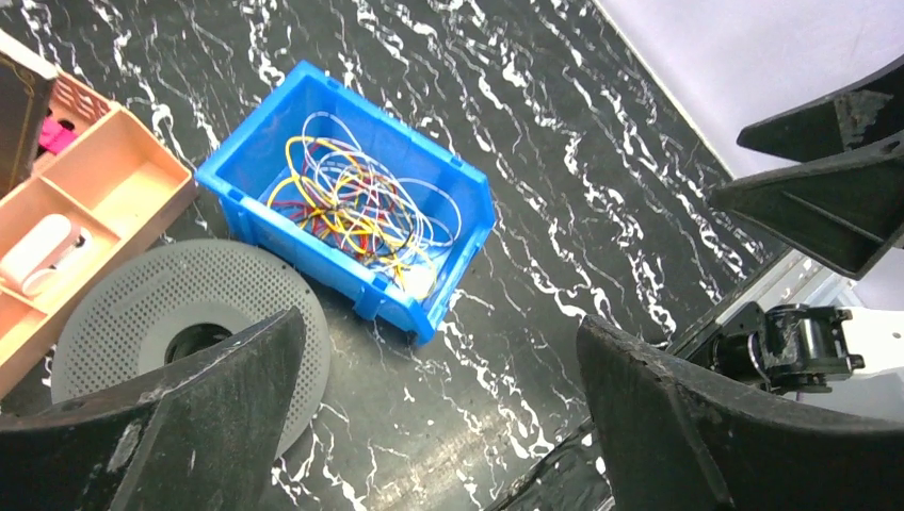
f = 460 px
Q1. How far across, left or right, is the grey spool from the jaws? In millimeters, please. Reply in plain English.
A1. Laterally, the grey spool lies away from the gripper tips by 198 millimeters to the left.

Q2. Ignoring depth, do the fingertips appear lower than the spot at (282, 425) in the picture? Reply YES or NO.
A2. NO.

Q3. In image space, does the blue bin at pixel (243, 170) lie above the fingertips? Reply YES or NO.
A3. YES.

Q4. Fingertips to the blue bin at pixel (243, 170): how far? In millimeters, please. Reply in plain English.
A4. From the end effector fingertips to the blue bin it is 320 millimeters.

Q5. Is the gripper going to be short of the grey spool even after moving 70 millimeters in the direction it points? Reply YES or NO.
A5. YES

